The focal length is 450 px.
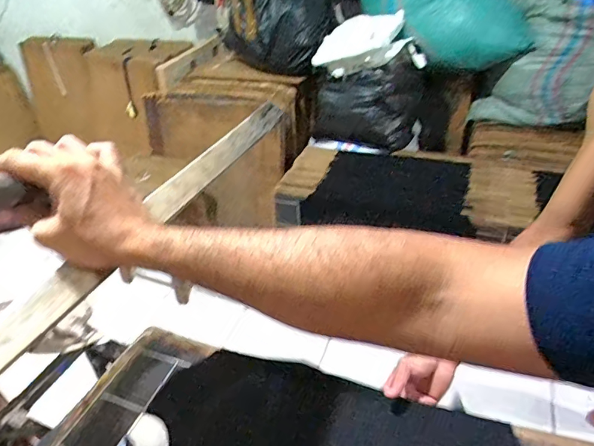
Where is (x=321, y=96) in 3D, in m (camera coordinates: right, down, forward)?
(0.100, -0.521, 1.842)

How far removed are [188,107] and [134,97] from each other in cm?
80.0

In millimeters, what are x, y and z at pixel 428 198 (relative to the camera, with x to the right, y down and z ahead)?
(471, -89, 1597)

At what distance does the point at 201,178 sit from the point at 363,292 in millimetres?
271

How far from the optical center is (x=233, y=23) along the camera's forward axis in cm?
204.0

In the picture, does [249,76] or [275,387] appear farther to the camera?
[249,76]

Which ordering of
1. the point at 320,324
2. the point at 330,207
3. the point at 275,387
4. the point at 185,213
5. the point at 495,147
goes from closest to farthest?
the point at 320,324 → the point at 275,387 → the point at 330,207 → the point at 495,147 → the point at 185,213

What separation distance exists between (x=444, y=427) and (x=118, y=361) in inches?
23.60

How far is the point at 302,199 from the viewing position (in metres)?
1.60

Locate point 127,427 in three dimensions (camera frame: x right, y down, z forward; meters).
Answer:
(-0.277, 0.335, 0.731)

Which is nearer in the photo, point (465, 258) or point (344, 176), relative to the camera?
point (465, 258)

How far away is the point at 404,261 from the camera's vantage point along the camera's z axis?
290 mm

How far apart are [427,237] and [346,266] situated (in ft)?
0.20

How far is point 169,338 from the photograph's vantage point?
34.50 inches

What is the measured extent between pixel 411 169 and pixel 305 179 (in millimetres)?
392

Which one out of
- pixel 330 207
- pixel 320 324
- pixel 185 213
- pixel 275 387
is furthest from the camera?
pixel 185 213

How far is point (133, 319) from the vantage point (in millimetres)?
1061

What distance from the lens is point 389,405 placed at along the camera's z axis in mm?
646

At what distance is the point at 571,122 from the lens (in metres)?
1.82

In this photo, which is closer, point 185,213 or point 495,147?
point 495,147

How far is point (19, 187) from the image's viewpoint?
1.199 ft

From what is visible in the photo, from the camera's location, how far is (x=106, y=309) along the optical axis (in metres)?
1.05

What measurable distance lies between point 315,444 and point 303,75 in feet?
5.20
